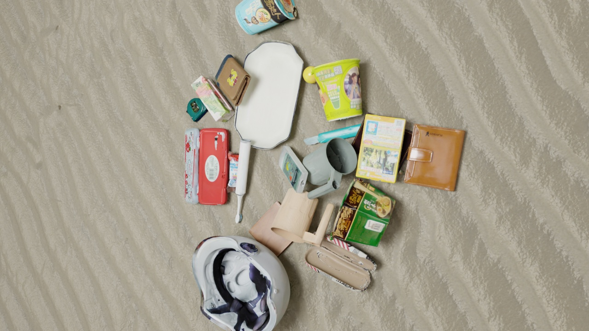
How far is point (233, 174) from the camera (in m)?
1.068
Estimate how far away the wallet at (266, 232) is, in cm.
104.9
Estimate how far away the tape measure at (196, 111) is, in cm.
112.8
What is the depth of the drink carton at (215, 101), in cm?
109.0
